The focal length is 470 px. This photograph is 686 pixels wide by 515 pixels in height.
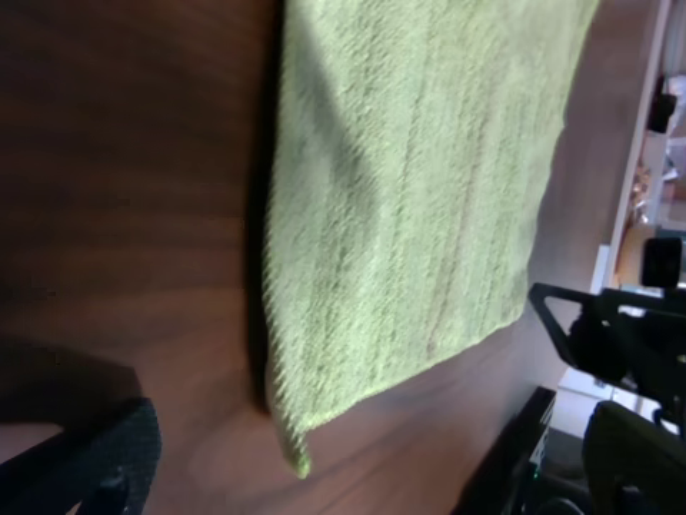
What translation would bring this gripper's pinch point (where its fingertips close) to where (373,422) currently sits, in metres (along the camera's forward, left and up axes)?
(0.102, -0.009, -0.037)

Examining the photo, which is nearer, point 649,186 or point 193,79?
point 193,79

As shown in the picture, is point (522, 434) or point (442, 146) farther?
point (522, 434)

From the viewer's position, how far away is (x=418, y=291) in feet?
0.650

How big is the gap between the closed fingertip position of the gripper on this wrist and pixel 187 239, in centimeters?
5.3

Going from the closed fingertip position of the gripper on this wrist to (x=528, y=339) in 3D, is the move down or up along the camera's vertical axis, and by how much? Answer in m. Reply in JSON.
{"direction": "down", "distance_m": 0.047}

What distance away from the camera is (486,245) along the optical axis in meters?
0.262

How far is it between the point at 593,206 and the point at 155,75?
0.680 meters

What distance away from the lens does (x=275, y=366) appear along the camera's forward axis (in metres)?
0.121

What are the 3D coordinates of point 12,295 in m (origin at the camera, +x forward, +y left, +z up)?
(0.077, 0.053, -0.006)

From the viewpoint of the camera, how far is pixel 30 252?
0.077m

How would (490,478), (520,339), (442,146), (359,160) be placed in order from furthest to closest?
1. (520,339)
2. (490,478)
3. (442,146)
4. (359,160)

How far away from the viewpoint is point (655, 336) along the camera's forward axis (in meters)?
0.302

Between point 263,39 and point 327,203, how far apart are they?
0.165ft

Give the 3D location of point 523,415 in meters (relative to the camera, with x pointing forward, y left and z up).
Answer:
(0.497, -0.198, -0.173)

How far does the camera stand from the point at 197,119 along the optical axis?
9.7cm

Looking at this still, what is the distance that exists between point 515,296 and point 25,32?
1.051 ft

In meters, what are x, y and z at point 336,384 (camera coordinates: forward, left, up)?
(0.154, 0.002, -0.042)

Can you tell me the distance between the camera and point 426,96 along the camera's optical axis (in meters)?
0.170

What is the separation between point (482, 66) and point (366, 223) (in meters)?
0.106

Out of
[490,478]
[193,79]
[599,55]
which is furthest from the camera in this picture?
[599,55]

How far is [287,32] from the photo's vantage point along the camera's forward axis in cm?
10.9

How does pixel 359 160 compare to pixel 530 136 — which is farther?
pixel 530 136

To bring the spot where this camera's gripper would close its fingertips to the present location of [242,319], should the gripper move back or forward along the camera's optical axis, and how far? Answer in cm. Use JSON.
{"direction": "forward", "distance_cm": 2.5}

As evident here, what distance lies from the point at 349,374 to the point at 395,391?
58mm

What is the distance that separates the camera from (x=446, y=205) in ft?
0.674

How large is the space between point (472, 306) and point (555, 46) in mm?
180
